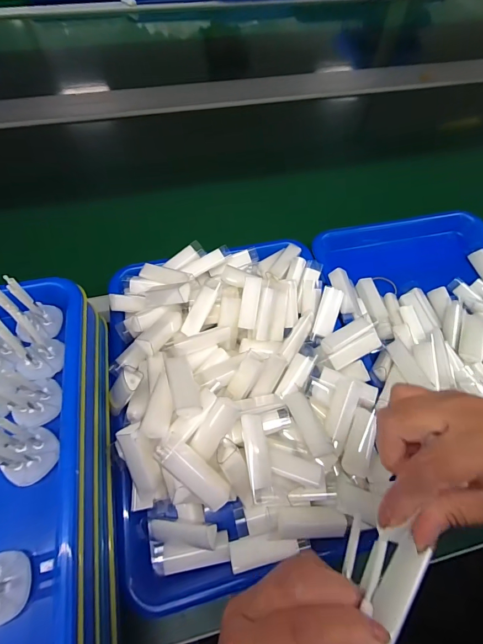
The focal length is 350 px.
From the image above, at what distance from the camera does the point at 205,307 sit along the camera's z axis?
362mm

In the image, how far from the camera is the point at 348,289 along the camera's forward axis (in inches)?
15.49

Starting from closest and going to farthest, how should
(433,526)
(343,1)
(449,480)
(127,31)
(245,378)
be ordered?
(449,480), (433,526), (245,378), (343,1), (127,31)

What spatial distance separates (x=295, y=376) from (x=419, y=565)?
177 millimetres

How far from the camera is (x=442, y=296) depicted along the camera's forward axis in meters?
0.414

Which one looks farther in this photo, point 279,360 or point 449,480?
point 279,360

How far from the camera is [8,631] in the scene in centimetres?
22.5

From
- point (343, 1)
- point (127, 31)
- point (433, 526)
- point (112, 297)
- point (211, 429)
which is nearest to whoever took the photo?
point (433, 526)

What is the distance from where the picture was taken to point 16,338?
1.005ft

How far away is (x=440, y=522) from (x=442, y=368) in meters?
0.181

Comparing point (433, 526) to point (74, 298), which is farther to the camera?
point (74, 298)

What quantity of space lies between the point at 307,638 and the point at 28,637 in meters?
0.169

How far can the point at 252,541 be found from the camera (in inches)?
11.41

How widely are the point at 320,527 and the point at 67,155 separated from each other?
1713 mm

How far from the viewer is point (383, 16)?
977 millimetres

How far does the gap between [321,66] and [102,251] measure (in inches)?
55.35

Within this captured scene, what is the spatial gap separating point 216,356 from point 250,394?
0.163 feet

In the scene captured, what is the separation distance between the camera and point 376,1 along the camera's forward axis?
935 millimetres

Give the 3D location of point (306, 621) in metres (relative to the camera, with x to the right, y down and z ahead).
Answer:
(0.032, 0.144, 0.178)

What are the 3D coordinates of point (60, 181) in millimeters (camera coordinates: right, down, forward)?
(-777, -609, 1480)

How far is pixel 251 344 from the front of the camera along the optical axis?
14.58 inches

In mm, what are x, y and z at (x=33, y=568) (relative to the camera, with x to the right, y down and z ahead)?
(-132, 156, 238)

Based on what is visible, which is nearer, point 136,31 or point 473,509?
point 473,509
